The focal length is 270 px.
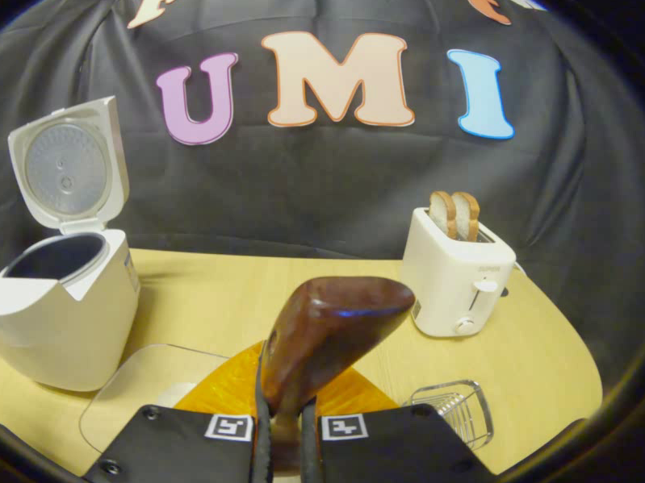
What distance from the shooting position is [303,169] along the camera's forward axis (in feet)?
2.156

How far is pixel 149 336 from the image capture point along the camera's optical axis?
325mm

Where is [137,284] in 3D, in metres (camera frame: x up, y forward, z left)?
(-0.084, 0.349, 0.308)

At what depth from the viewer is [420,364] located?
1.065 ft

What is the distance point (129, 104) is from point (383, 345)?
0.956m

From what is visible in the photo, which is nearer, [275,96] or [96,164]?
[96,164]

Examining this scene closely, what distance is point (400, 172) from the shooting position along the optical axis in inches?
25.48

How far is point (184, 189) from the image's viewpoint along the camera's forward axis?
68.3cm

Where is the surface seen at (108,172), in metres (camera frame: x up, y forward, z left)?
(0.121, 0.275, 0.315)

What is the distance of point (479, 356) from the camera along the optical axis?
323mm

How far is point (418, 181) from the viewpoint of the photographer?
652mm

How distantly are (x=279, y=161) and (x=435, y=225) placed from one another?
17.20 inches

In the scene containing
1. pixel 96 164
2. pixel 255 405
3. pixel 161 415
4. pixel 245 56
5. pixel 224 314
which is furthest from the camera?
pixel 245 56

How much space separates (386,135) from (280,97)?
11.64 inches

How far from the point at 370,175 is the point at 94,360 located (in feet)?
2.325

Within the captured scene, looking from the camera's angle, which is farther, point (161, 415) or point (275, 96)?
point (275, 96)

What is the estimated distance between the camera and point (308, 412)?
7.8cm

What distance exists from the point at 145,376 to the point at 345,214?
2.049 ft

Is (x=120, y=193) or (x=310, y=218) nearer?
(x=120, y=193)

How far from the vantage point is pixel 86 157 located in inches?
9.93

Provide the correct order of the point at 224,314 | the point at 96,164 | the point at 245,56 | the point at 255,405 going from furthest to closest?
the point at 245,56
the point at 224,314
the point at 96,164
the point at 255,405

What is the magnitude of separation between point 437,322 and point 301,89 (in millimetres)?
658

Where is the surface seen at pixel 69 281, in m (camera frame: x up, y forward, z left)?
(-0.052, 0.180, 0.278)
